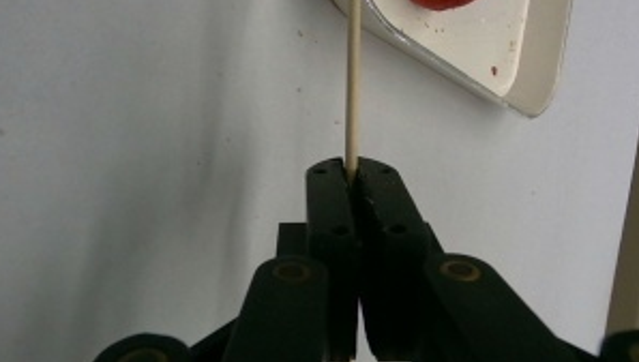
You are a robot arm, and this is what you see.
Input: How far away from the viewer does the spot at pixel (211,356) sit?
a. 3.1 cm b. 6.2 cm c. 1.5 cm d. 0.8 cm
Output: b
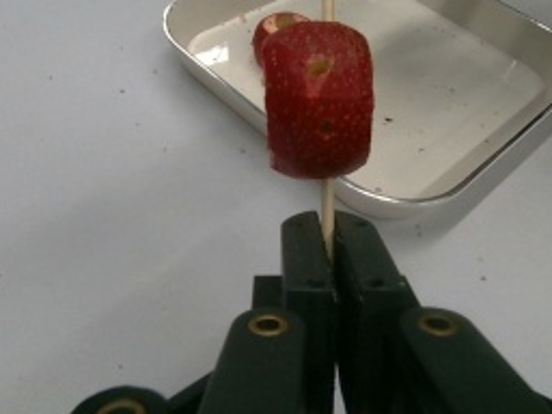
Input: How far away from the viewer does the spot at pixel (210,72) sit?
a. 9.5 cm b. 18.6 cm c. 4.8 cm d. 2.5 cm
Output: b
